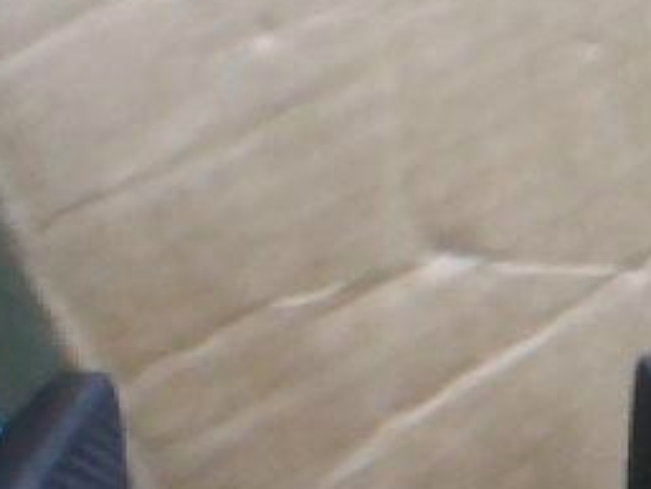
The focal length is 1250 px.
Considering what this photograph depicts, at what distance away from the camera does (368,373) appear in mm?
134

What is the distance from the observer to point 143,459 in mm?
124

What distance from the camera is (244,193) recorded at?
12.7 centimetres

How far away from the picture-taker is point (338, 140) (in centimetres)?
13.1

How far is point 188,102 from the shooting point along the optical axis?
0.125 m

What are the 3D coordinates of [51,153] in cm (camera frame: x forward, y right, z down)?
(11.9, -2.6, -0.9)

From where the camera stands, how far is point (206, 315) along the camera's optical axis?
0.126 meters

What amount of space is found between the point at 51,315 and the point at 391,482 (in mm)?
40

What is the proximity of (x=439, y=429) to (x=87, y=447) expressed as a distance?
0.044 meters

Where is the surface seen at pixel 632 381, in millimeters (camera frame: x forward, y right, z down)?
(146, 35, 16)

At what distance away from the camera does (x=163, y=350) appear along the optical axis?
4.90 inches

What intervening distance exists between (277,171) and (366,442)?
3.0 cm

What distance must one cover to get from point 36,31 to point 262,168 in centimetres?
2.6

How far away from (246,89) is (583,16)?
0.142 ft

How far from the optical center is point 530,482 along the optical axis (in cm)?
14.2

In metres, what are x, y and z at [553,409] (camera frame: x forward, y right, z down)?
(0.143, 0.026, 0.018)

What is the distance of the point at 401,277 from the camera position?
5.32 inches
